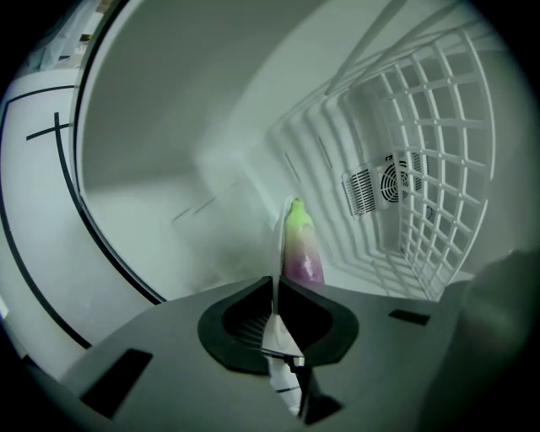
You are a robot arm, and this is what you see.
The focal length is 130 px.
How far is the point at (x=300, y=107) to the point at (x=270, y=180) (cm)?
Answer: That's roughly 13.1 centimeters.
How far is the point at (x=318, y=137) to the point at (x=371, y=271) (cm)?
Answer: That's roughly 31.4 centimeters.
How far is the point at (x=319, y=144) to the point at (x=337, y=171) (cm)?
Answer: That's roughly 5.6 centimeters.
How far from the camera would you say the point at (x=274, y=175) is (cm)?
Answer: Somewhere near 22.3 centimeters.
